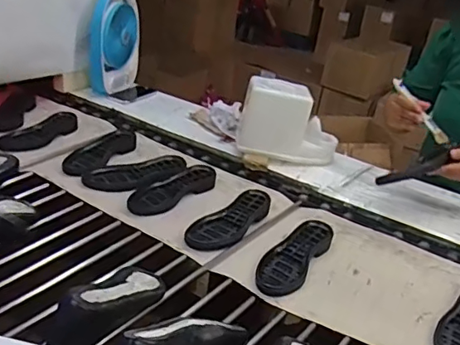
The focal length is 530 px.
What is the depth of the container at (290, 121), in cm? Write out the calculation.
Edge pixels: (239, 116), (337, 140)
Actual size ≈ 25.2 cm
Apparent size = √((337 - 239)² + (140 - 116)²) = 101 px
Distance from the camera = focal length × actual size / apparent size = 530 × 25.2 / 101 = 132.2 cm
